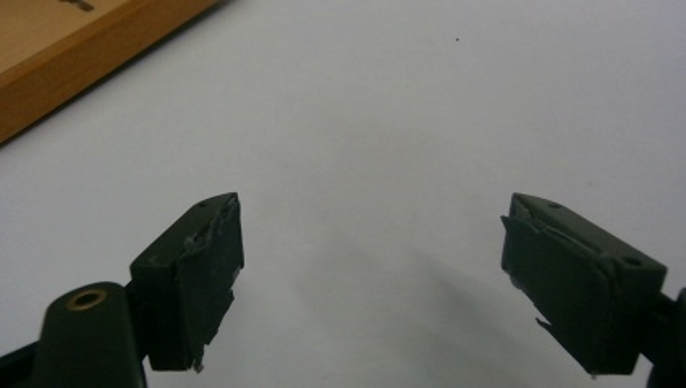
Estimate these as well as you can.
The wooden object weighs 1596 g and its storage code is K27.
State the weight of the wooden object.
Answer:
The wooden object weighs 1596 g.
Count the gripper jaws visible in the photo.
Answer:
There are two gripper jaws.
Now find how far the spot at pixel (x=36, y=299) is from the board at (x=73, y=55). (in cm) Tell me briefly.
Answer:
Somewhere around 11.3 cm.
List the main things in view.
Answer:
Gripper jaws, a wooden object, a pale surface
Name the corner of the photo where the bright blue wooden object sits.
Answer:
Top left, but it's brown, not blue.
